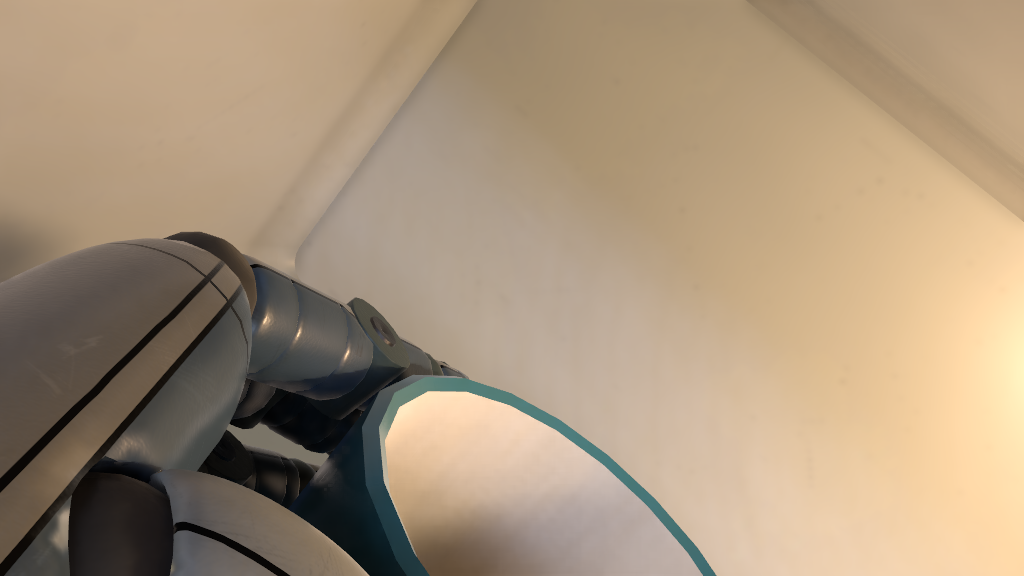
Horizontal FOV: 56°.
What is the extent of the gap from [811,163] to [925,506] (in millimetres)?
114

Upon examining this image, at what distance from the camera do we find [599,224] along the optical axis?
12.89 inches

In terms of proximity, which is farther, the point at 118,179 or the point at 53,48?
the point at 118,179

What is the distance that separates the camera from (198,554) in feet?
0.255

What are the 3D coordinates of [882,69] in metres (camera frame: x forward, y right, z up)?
(0.284, 0.109, 0.064)

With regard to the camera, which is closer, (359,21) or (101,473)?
(101,473)

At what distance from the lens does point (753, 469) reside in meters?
0.320

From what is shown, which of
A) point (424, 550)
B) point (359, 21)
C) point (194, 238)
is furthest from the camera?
point (359, 21)

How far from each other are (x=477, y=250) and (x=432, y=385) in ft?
0.590

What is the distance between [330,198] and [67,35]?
15.4cm

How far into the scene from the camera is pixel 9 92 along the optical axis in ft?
0.681

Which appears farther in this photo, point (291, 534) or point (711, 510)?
point (711, 510)

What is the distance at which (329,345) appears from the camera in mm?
150

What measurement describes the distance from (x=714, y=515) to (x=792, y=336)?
0.219 feet

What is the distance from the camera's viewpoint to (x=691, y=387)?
0.323m

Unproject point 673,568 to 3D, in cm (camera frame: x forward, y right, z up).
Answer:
(18.2, 3.1, -5.3)

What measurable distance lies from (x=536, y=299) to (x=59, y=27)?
17.9 cm

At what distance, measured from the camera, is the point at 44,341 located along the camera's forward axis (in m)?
0.087

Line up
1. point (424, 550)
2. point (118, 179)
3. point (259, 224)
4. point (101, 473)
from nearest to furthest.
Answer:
point (101, 473) < point (424, 550) < point (118, 179) < point (259, 224)

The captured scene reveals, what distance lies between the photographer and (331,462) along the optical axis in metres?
0.147

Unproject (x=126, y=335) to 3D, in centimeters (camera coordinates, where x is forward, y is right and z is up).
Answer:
(9.4, -3.8, -0.5)

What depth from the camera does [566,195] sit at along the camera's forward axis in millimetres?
330

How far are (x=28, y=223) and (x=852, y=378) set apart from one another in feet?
0.801
